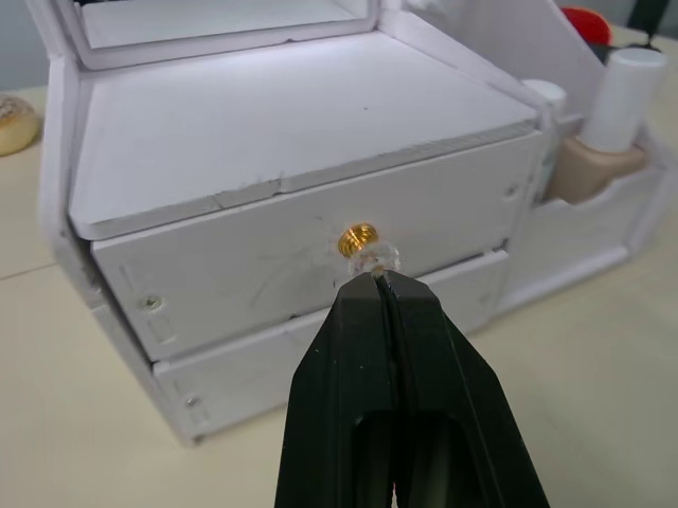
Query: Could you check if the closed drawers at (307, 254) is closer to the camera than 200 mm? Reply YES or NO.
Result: YES
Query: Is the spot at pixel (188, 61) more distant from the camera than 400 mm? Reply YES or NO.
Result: NO
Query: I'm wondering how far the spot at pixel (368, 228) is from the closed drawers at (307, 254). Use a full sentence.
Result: The spot at pixel (368, 228) lies at a distance from the closed drawers at (307, 254) of about 22 mm.
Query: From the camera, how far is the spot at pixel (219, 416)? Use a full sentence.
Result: Relative to the camera, the spot at pixel (219, 416) sits at a depth of 170 mm.
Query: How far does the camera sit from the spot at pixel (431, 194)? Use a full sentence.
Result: Looking through the camera, the spot at pixel (431, 194) is about 143 mm away.
